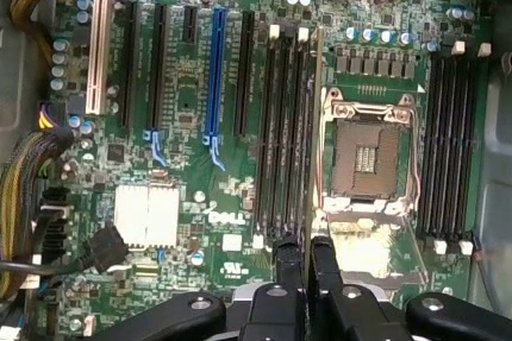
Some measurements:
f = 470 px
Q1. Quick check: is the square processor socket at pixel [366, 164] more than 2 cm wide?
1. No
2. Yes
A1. 2.

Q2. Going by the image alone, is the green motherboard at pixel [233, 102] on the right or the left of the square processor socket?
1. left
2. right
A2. 1.

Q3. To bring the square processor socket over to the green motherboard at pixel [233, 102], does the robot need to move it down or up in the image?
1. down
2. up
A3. 2.

